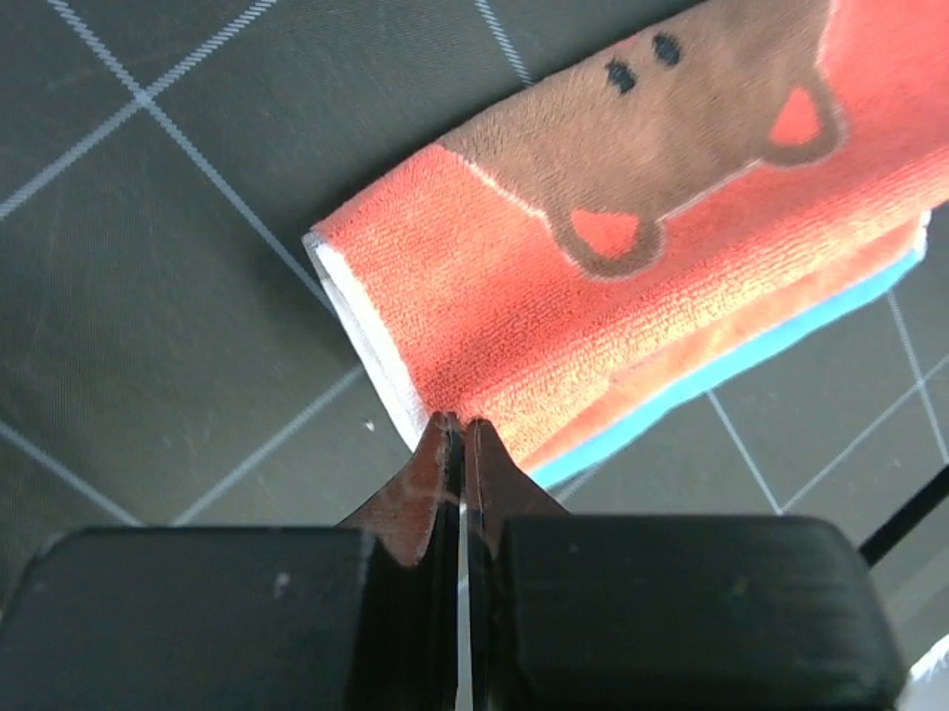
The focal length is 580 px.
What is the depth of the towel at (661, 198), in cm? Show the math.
Actual span: about 10.9 cm
Edge pixels: (583, 63), (745, 341)
Span in pixels = sqrt((745 - 583)^2 + (341 - 63)^2) = 322 px
Depth = focal length * actual span / span in pixels = 580 * 10.9 / 322 = 19.6 cm
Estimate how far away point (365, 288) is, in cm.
16.9
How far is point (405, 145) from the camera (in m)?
0.198
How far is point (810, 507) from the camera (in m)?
0.322
